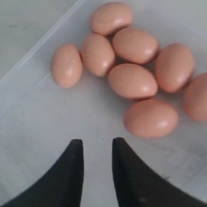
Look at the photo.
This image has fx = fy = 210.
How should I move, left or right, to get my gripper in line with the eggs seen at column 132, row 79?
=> right
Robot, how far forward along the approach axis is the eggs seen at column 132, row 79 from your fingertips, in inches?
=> 4.9
